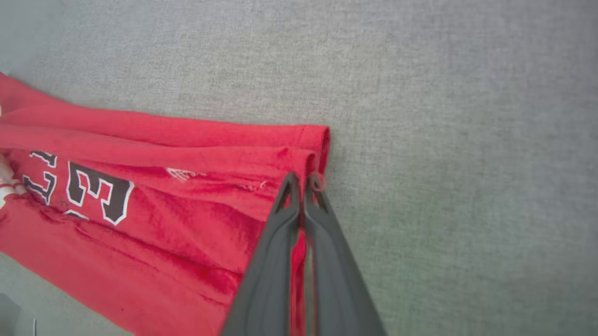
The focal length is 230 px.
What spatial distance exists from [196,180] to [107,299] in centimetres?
12.2

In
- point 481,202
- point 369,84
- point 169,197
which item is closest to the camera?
point 481,202

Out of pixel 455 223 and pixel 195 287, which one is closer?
pixel 455 223

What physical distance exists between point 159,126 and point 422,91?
0.175 m

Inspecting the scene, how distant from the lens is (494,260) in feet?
0.341

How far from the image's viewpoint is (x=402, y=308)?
112 millimetres

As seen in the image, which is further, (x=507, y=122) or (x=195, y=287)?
(x=195, y=287)

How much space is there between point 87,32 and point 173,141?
19.9cm

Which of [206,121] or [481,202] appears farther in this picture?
[206,121]

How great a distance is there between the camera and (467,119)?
4.57 inches

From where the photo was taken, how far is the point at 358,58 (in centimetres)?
13.8

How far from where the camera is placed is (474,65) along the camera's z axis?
120mm

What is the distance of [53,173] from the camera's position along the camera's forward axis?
196mm

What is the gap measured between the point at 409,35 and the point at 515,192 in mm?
102

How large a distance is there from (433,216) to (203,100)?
161mm

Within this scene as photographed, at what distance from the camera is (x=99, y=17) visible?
232 millimetres

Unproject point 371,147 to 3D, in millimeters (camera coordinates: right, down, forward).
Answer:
(40, -9, 126)

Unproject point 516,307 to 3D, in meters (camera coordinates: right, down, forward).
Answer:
(0.102, 0.067, 0.099)

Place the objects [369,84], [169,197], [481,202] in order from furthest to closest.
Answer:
1. [169,197]
2. [369,84]
3. [481,202]

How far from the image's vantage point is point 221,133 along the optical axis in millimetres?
148

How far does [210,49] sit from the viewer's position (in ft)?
0.559

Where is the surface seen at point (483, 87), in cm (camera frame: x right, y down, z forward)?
(9.8, -4.0, 11.7)

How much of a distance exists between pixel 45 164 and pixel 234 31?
0.215 meters
